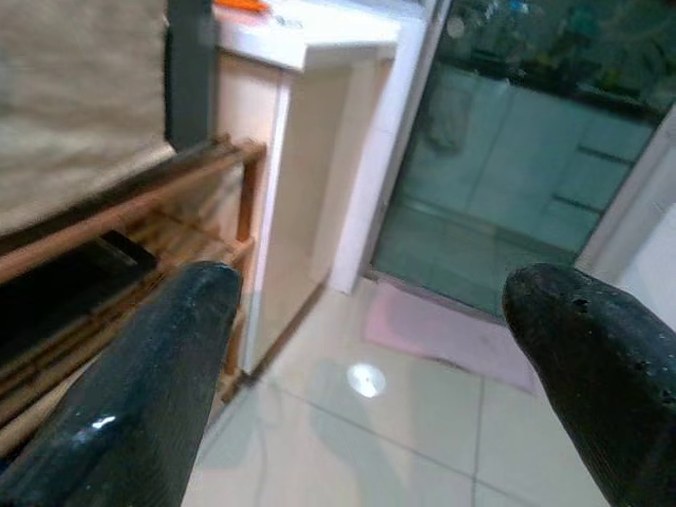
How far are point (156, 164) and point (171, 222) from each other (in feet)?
0.973

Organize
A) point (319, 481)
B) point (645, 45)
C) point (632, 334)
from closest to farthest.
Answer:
1. point (632, 334)
2. point (319, 481)
3. point (645, 45)

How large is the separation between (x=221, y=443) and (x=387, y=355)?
0.483m

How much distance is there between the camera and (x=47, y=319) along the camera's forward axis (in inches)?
18.35

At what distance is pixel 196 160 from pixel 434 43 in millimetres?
730

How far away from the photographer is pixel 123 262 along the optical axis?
584mm

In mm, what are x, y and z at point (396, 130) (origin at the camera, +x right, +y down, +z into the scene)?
(152, -301, 1075)

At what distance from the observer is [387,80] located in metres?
1.026

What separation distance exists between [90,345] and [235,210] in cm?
32.1

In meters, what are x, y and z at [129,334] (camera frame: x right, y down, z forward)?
(-0.033, 0.014, 0.066)

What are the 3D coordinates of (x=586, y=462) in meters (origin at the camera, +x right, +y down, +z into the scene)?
(0.045, 0.039, 0.076)

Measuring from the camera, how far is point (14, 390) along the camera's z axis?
438 millimetres

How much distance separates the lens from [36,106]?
1.032 feet

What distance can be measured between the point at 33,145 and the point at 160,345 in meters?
0.343

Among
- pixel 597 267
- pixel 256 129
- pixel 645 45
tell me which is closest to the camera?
pixel 256 129

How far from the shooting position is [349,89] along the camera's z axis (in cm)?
84.7

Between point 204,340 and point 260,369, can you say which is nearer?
point 204,340

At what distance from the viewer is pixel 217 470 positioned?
0.827 metres

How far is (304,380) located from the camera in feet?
3.351

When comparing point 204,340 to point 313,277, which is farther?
point 313,277

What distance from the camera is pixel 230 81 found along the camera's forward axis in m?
0.654

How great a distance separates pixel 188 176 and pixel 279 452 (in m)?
0.628

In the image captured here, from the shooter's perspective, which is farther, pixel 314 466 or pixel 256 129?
pixel 314 466
